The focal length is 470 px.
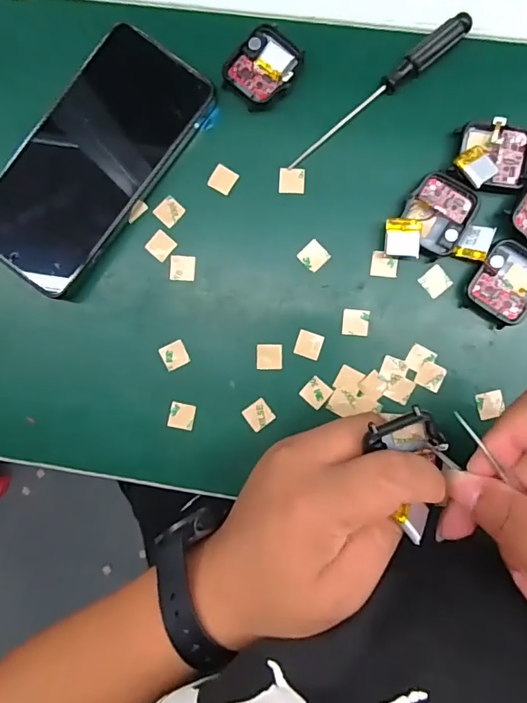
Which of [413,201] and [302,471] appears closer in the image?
[302,471]

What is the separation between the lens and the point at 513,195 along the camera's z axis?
267mm

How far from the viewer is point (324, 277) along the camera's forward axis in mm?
286

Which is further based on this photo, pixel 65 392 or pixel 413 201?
pixel 65 392

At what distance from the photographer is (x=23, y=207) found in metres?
0.280

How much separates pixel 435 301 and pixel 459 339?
0.027 m

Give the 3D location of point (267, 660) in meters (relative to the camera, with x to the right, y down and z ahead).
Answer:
(0.002, 0.139, 0.223)

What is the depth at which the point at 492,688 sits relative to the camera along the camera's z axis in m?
0.218

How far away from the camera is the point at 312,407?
0.951 ft

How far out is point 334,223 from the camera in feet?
0.929

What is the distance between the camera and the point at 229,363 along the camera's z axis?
291 millimetres

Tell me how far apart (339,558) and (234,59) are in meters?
0.280

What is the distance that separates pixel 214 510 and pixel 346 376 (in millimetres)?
110

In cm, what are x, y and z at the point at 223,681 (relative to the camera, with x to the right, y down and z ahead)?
(-1.7, 13.9, 21.1)

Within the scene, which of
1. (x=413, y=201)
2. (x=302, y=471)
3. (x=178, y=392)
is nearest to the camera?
(x=302, y=471)

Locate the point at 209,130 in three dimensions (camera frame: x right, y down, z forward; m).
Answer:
(-0.033, -0.136, 0.281)

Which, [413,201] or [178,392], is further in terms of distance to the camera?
[178,392]

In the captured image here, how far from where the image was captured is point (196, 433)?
0.970 feet

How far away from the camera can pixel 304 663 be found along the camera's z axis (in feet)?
0.739

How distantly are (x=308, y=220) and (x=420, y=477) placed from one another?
16.1 cm

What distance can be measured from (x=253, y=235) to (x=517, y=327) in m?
0.167

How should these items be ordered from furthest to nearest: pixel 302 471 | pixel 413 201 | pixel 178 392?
pixel 178 392 > pixel 413 201 > pixel 302 471
